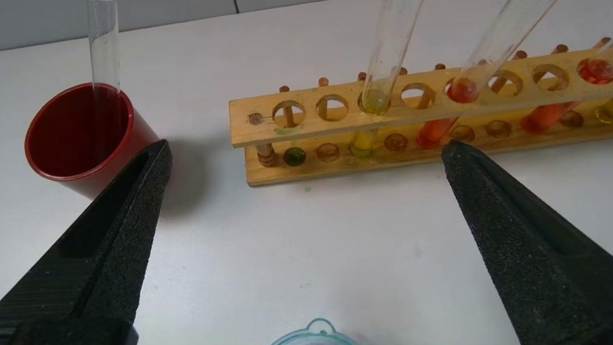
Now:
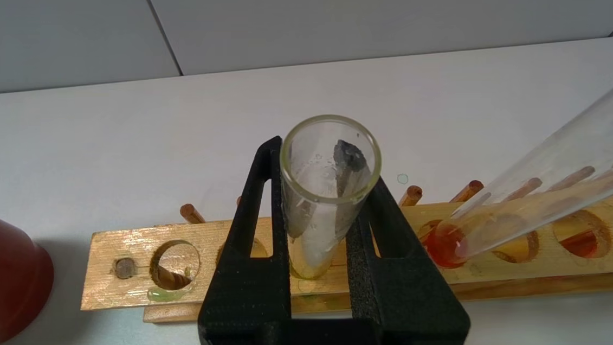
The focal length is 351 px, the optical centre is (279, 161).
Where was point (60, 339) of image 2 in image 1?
[184, 201]
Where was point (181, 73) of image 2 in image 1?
[237, 11]
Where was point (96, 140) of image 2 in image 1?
[179, 67]
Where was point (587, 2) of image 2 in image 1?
out of view
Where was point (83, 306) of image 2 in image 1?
[233, 142]
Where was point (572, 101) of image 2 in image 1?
[557, 14]
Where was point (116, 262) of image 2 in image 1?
[249, 116]
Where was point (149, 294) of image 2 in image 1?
[275, 131]
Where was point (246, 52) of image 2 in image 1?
out of view
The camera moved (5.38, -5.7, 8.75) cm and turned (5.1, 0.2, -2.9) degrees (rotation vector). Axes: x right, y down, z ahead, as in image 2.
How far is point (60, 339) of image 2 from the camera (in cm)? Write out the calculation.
Match in image 1: (184, 201)
Lens distortion: small
Corrected for the turn = (184, 201) rotated by (-5.1, -0.2, 2.9) degrees = (179, 228)
Disparity in x = 179 - 60 = 119 px
Pixels from centre = 179 - 279 = -100 px
Depth = (focal length × move right - pixels from centre × move ahead) / disparity = (351 × 5.38 - (-100) × 8.75) / 119 = (1888.38 - (-875)) / 119 = 2763.38 / 119 = 23.2 cm
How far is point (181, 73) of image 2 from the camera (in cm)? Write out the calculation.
Match in image 1: (237, 11)
Lens distortion: small
Corrected for the turn = (237, 11) rotated by (-5.1, -0.2, 2.9) degrees = (244, 45)
Disparity in x = 244 - 181 = 63 px
Pixels from centre = 244 - 279 = -35 px
Depth = (focal length × move right - pixels from centre × move ahead) / disparity = (351 × 5.38 - (-35) × 8.75) / 63 = (1888.38 - (-306.25)) / 63 = 2194.63 / 63 = 34.8 cm
